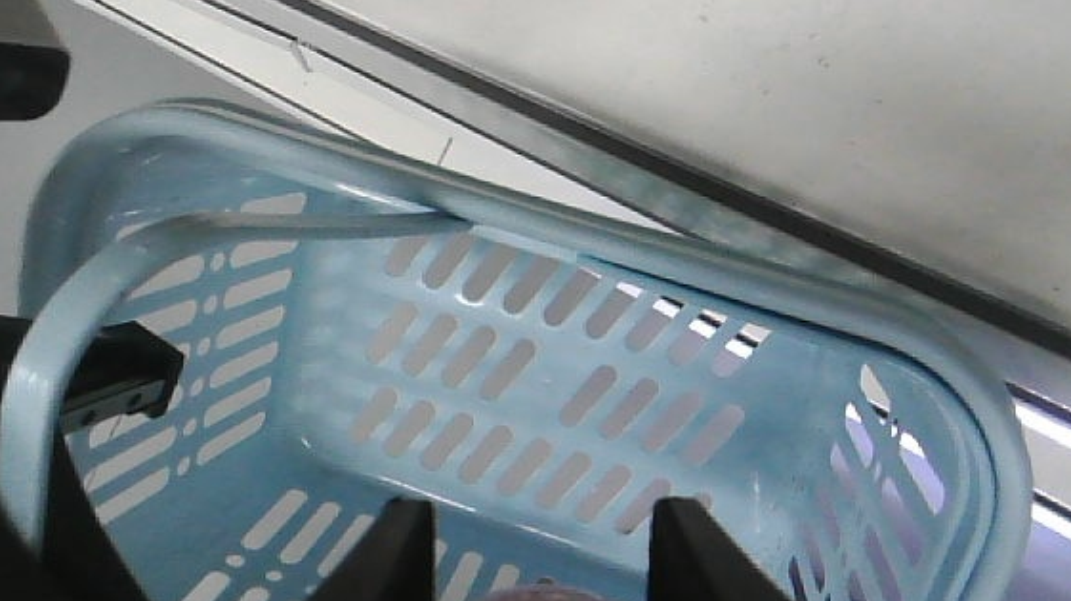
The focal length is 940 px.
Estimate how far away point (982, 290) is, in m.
0.24
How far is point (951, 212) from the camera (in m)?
0.27
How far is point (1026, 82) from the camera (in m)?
0.27
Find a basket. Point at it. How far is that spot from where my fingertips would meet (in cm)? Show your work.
Where the fingertips would meet: at (548, 539), depth ≈ 12.0 cm
Basket: at (396, 325), depth ≈ 37.3 cm
Ahead = object depth - fingertip depth = 37.3 - 12.0 = 25.3 cm
Right of the fingertips ≈ -6.0 cm
Down from the fingertips ≈ -2.2 cm
Distance = √(ahead² + right² + down²) = √(25.3² + (-6.0)² + (-2.2)²) = 26.1 cm
